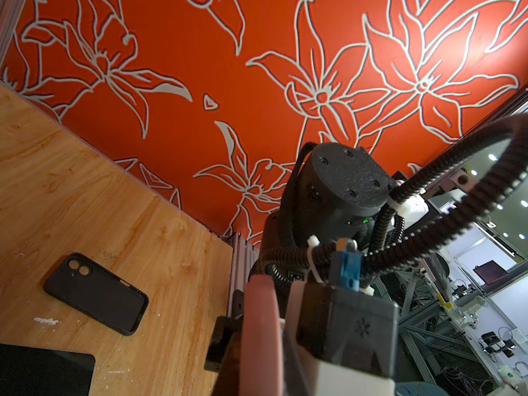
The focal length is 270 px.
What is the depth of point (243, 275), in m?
0.740
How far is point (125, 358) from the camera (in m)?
0.403
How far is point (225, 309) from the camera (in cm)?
61.1
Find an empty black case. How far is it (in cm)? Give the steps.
Location: (97, 292)
Endpoints: (55, 268), (142, 316)
Size in pixels = √((142 − 55)² + (316 − 268)²) = 99 px
Actual size ≈ 15.3 cm
Depth = focal length × actual size ÷ size in pixels = 270 × 15.3 ÷ 99 = 41.7 cm
